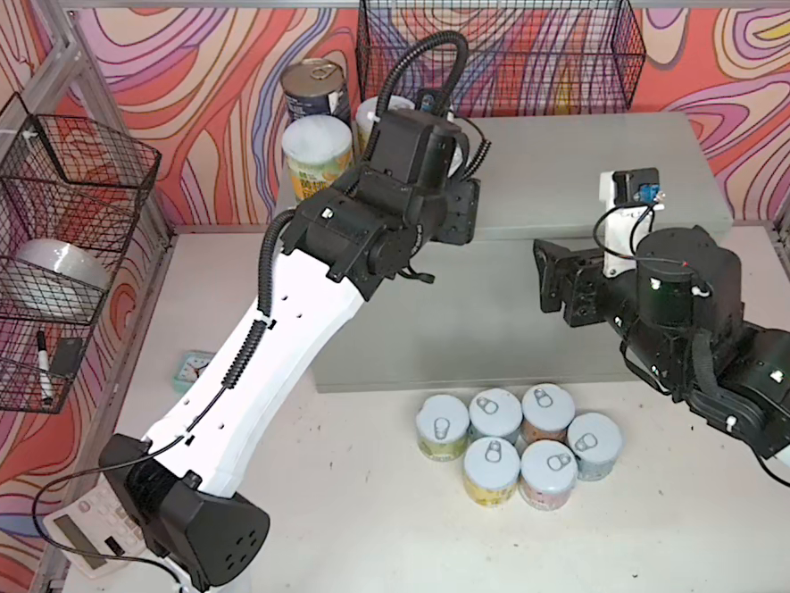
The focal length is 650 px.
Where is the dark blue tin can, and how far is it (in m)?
(311, 86), 0.752 m
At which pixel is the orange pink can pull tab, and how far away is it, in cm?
(548, 406), 92.8 cm
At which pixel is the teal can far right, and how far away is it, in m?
(596, 439), 0.899 m
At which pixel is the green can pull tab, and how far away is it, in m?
(442, 421), 0.911 m
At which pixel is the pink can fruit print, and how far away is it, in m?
(549, 471), 0.871 m
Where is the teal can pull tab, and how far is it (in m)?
(494, 413), 0.925 m
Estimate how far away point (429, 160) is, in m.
0.54
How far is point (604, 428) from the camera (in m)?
0.91
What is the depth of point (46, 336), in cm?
77.2
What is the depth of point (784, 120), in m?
1.12
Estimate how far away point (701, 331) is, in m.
0.47
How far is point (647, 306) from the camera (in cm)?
48.9
